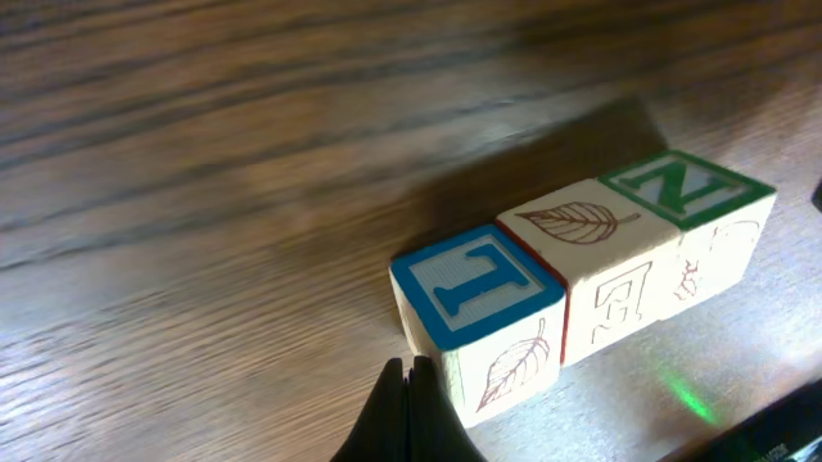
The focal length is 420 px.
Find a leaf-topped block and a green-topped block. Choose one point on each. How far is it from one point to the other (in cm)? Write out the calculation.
Leaf-topped block: at (600, 243), depth ≈ 9.4 cm
Green-topped block: at (707, 198), depth ≈ 10.2 cm
Difference in the image plane ≈ 3.2 cm
Depth difference = 10.2 − 9.4 = 0.8 cm
Distance = √(difference in the image plane² + depth difference²) = √(3.2² + 0.8²) = 3.3 cm
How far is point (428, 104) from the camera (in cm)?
8.6
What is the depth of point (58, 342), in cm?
8.1
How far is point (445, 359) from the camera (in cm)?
8.2
